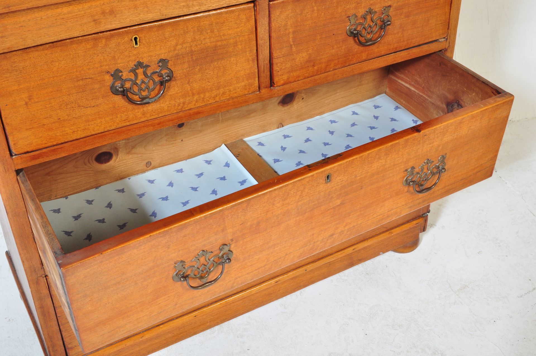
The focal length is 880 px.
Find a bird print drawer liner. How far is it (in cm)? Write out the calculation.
Location: (144, 198)
Endpoints: (52, 227), (244, 167)
Apparent span = sqrt((244 - 52)^2 + (227 - 167)^2) = 201 px
Real span ≈ 42.0 cm
Depth = focal length * real span / apparent span = 880 * 42.0 / 201 = 183.9 cm
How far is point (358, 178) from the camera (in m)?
1.627
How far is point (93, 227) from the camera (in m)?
1.770
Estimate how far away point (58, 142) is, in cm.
151.4
